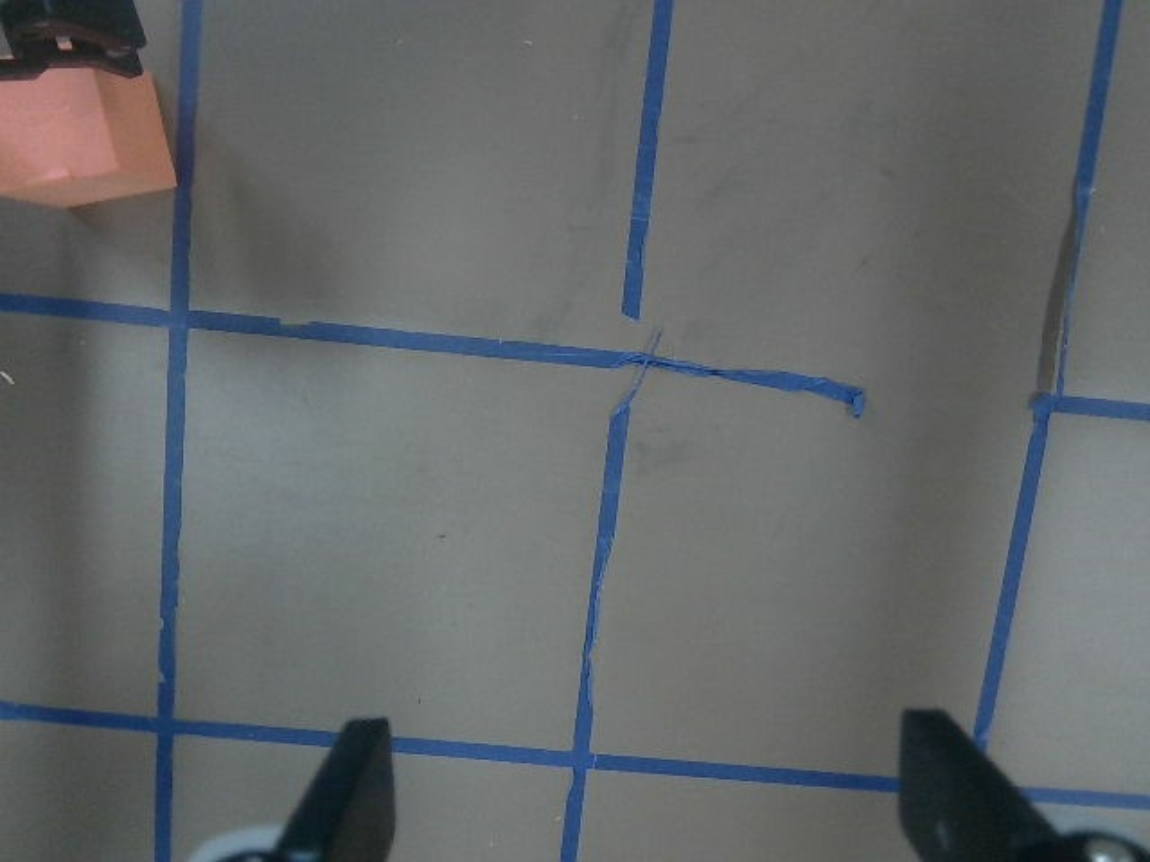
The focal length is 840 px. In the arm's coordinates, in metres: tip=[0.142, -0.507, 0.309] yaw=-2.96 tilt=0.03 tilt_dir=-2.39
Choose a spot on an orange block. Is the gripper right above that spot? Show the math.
Orange block: pixel (81, 130)
Going straight down, the gripper lands at: (591, 487)
Gap right in the picture ~ -0.231 m
Gap up in the picture ~ 0.184 m
Picture right, in the arm's axes = (cos(yaw), sin(yaw)) = (cos(-2.96), sin(-2.96)) = (-0.984, -0.181)
Picture up, in the arm's axes = (-sin(yaw), cos(yaw)) = (0.181, -0.984)
Move = gap right * picture right + gap up * picture up = -0.231 * (-0.984, -0.181) + 0.184 * (0.181, -0.984) = (0.261, -0.139) m
Goal = tip + move = (0.142, -0.507) + (0.261, -0.139) = (0.403, -0.646) m
Length of the move = sqrt(0.261**2 + (-0.139)**2) = 0.296 m
Lined up (within 0.02 m)? 0.296 >= 0.02, so no
